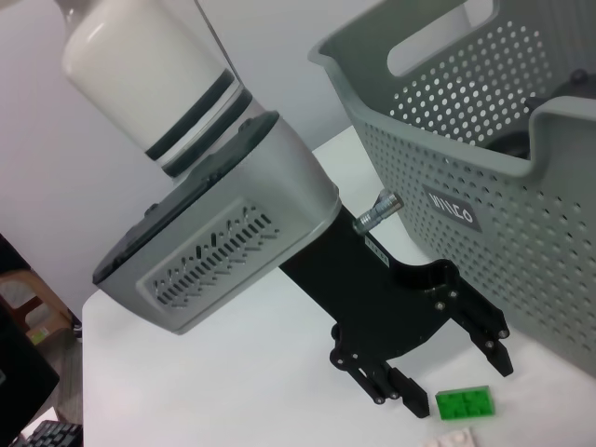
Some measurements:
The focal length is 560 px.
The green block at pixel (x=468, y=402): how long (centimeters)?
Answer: 3.3
